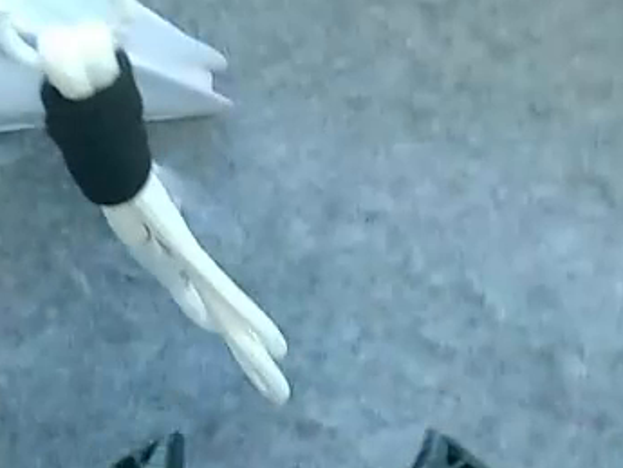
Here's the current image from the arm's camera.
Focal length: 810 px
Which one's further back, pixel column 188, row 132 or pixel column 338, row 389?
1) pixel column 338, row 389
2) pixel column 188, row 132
2
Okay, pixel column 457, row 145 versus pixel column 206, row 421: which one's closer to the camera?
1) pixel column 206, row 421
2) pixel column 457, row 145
1
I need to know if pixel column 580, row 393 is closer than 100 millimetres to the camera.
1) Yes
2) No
2
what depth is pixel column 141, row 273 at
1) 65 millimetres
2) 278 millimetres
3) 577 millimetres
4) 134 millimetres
2
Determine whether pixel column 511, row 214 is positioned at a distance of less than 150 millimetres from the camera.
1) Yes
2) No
2
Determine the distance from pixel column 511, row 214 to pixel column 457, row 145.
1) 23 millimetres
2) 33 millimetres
2
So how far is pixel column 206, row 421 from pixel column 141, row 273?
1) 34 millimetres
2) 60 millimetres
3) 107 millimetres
2
